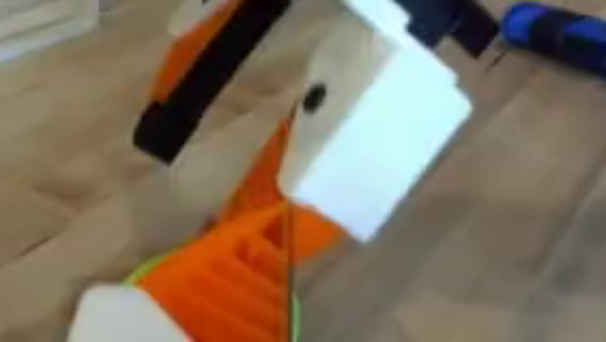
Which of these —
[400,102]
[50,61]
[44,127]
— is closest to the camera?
[400,102]

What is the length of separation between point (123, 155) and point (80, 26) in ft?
0.640

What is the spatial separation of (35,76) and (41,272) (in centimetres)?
22.7

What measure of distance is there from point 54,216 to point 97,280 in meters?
0.064

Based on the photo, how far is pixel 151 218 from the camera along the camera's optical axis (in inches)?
18.26

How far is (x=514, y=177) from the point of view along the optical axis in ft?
1.765

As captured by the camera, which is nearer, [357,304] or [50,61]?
[357,304]

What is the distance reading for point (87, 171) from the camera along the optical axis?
49.8 centimetres

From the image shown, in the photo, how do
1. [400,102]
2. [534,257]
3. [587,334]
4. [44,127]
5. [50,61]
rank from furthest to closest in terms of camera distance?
[50,61]
[44,127]
[534,257]
[587,334]
[400,102]

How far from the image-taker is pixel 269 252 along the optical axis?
147 mm

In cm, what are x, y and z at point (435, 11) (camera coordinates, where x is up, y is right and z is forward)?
(5.2, 4.3, 26.0)

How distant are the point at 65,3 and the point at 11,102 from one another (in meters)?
0.128

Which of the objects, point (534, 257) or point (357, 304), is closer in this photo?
point (357, 304)

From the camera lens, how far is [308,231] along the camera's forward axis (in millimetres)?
253

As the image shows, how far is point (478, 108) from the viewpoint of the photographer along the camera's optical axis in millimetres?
617

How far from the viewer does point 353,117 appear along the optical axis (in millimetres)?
243

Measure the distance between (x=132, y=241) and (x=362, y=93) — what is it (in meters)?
0.240

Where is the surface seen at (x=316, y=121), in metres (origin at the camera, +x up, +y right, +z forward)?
(0.016, 0.004, 0.254)

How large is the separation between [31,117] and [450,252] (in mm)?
301

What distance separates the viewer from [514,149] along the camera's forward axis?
56.8cm

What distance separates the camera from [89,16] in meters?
0.665

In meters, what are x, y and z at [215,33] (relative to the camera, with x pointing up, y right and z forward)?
(0.056, -0.036, 0.322)

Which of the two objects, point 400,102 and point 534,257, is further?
point 534,257
